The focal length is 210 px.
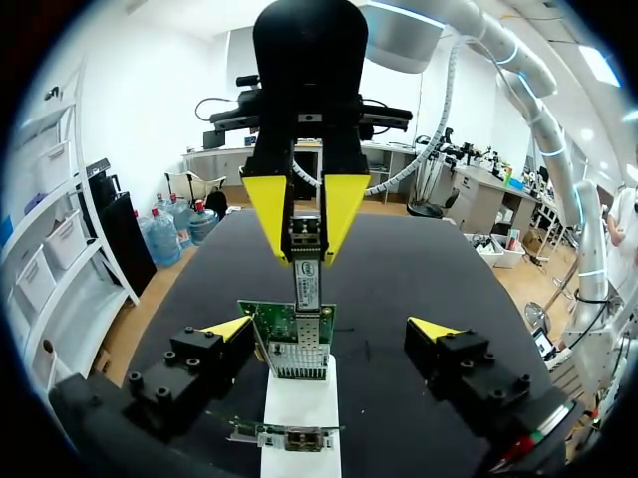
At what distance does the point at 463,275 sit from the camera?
1.248ft

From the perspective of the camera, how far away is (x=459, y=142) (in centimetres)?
226.9

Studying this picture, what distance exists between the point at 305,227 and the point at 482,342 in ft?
0.316

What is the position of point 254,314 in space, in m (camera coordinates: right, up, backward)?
(-0.051, -0.048, -0.132)

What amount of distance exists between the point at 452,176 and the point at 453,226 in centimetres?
160.6

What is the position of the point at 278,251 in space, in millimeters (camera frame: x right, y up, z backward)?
(-23, -4, -95)

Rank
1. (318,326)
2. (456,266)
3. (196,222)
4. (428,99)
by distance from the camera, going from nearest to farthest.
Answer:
(318,326)
(456,266)
(196,222)
(428,99)

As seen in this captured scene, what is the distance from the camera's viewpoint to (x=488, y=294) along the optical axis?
331 millimetres

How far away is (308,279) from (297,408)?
0.180 meters

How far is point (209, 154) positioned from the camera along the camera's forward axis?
6.506 feet

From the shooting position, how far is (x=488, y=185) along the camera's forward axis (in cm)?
138.5

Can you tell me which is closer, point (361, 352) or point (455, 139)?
point (361, 352)

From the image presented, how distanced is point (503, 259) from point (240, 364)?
224.2 centimetres

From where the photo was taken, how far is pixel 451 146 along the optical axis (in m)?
1.621

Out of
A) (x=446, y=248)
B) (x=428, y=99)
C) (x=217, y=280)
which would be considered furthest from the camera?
(x=428, y=99)

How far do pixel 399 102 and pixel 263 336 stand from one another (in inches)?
116.49

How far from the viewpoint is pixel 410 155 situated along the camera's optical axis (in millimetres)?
2407

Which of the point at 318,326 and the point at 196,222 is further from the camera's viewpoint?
the point at 196,222

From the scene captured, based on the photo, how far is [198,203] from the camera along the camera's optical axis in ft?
4.269

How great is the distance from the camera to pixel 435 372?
0.064 metres

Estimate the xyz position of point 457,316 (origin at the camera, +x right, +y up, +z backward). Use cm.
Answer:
(21.8, -12.4, -29.3)

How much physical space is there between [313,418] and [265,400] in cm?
5.9
